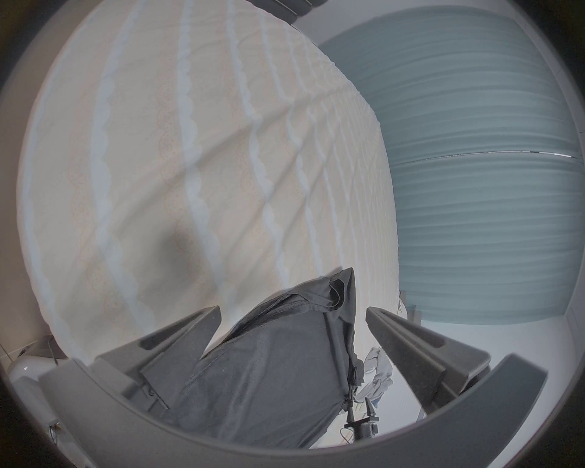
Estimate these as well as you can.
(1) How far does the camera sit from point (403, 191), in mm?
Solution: 1218
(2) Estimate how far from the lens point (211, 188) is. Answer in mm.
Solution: 131
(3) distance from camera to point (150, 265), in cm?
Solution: 9.3
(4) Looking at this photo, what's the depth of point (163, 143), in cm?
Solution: 9.5
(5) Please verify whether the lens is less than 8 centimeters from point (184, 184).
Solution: Nope.
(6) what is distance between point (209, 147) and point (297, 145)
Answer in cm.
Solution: 13.7
